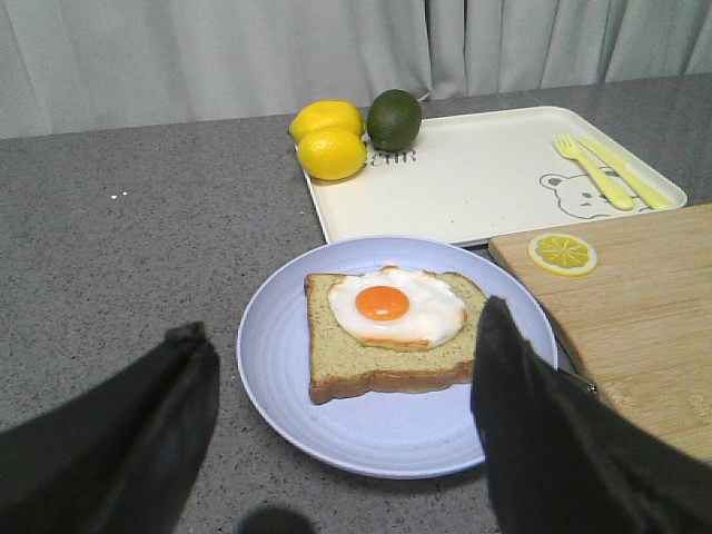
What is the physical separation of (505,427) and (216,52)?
699 mm

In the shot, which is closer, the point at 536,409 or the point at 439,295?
the point at 536,409

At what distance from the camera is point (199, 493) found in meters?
0.327

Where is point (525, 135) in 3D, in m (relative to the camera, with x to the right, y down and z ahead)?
(0.217, -0.138, 0.705)

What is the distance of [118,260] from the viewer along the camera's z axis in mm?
511

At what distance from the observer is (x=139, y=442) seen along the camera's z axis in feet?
0.258

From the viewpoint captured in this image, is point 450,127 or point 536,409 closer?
point 536,409

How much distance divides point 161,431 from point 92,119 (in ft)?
2.416

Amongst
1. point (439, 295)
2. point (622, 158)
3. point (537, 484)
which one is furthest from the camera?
point (622, 158)

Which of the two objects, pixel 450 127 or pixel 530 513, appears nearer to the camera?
pixel 530 513

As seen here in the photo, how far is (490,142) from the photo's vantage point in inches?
27.12

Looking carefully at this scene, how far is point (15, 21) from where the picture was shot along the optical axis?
0.631 metres

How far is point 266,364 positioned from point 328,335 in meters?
0.048

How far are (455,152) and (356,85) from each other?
203 millimetres

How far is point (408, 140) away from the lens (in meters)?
0.659

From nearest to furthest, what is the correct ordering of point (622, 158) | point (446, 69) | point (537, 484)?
point (537, 484), point (622, 158), point (446, 69)

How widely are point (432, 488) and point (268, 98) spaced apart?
22.78 inches

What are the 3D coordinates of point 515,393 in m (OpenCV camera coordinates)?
(0.027, 0.026, 0.094)

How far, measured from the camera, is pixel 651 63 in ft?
2.822

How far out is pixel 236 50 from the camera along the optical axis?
2.327ft

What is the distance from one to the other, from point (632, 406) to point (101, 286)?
1.399ft

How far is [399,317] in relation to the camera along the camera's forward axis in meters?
0.395

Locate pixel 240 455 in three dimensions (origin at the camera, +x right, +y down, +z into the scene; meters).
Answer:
(-0.073, 0.135, 0.348)
